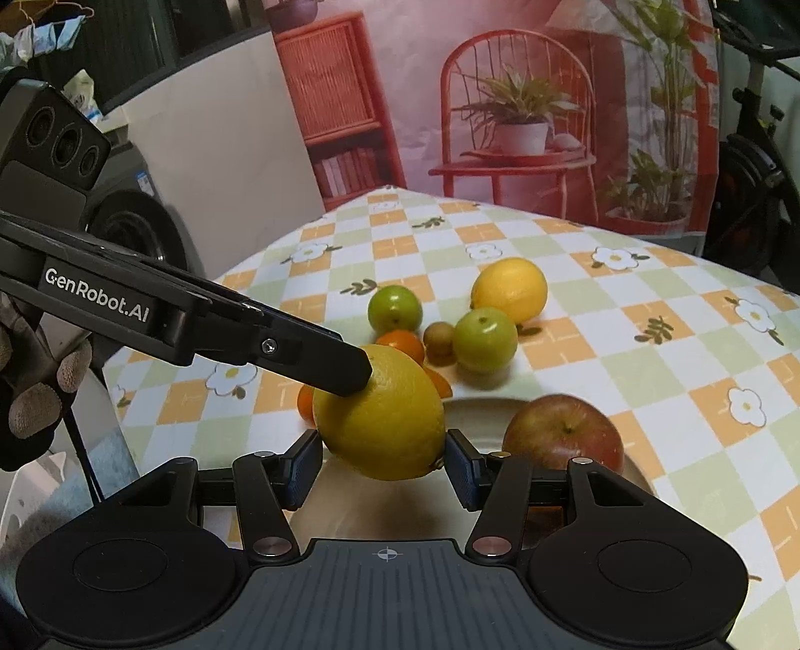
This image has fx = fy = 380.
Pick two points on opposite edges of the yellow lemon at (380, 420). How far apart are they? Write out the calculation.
Real size ~ 4.7 cm
Opposite edges: (333, 453), (435, 384)
Size in pixels = sqrt((435 - 333)**2 + (453 - 384)**2) = 123 px
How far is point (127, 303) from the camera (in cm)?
7.8
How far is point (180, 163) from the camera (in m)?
1.039
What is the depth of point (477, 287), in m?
0.289
